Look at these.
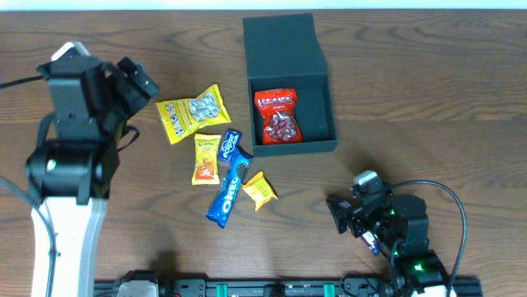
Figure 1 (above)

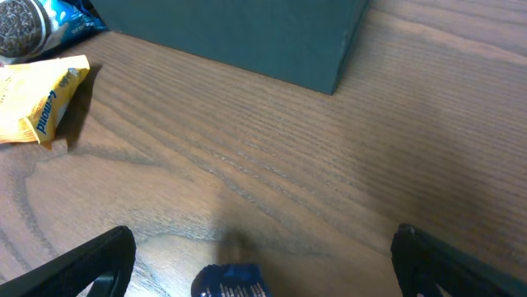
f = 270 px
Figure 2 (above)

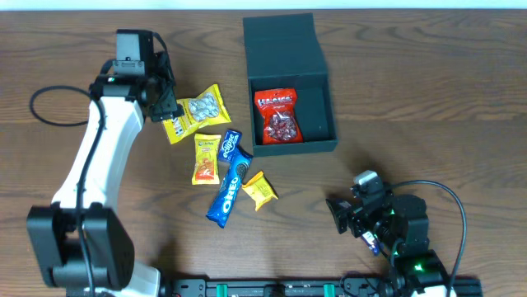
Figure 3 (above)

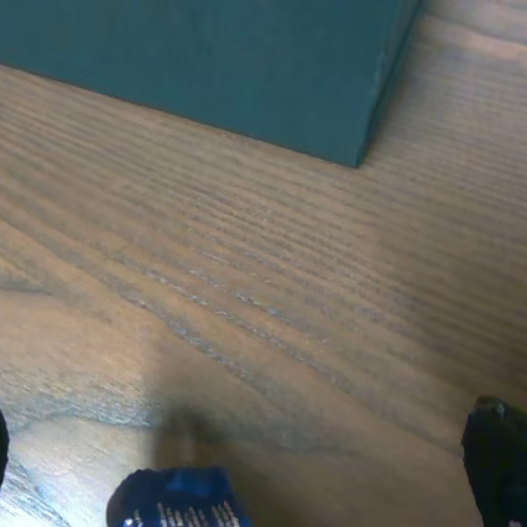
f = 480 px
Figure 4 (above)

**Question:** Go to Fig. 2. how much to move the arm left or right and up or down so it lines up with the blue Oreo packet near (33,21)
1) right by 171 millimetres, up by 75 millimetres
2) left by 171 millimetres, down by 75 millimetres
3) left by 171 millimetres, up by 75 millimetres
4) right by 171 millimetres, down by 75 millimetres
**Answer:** 3

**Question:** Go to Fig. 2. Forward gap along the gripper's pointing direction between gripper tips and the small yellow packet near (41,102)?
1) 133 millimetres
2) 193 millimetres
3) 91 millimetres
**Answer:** 3

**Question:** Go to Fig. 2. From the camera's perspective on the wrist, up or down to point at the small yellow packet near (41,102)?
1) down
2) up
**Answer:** 2

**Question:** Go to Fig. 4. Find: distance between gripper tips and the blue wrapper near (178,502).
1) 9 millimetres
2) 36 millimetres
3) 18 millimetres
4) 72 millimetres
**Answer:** 2

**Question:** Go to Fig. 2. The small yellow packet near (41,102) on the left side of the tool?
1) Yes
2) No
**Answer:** 1

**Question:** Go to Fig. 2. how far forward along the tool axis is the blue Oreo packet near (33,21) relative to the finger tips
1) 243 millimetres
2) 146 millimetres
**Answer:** 2

